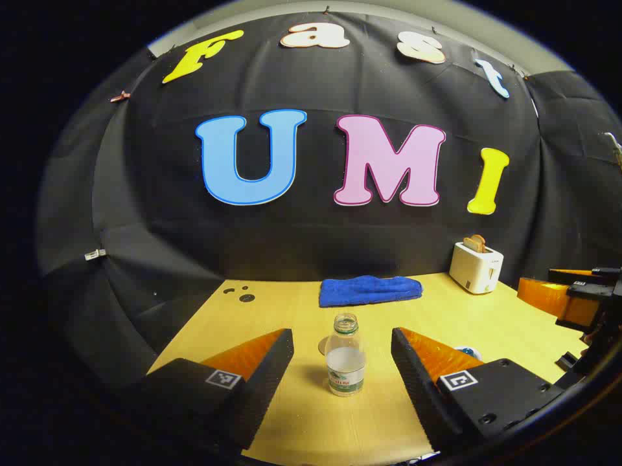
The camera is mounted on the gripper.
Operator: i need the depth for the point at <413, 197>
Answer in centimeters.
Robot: 59.5 cm
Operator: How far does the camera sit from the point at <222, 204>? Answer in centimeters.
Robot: 59.8 cm
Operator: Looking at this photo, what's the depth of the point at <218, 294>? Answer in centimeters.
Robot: 67.6 cm
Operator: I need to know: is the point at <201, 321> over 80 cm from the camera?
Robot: no
